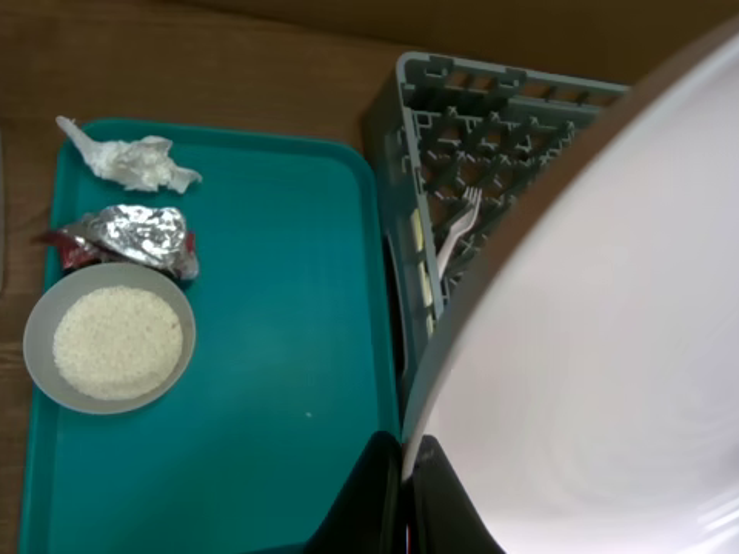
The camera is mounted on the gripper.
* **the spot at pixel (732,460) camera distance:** 0.14 m
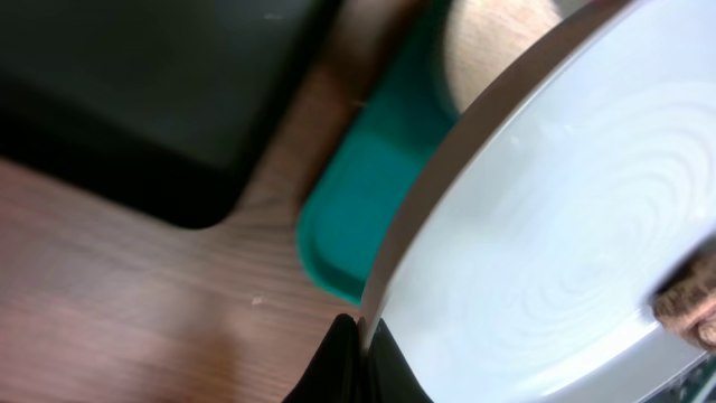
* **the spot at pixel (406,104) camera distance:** 0.24 m
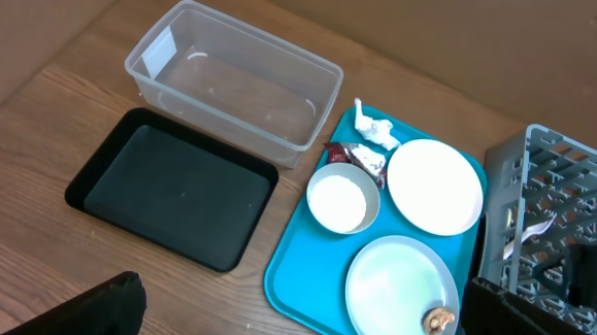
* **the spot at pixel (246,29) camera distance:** 0.59 m
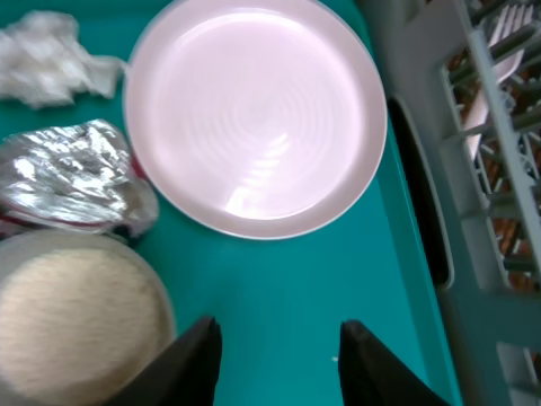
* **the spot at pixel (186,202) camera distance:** 0.24 m
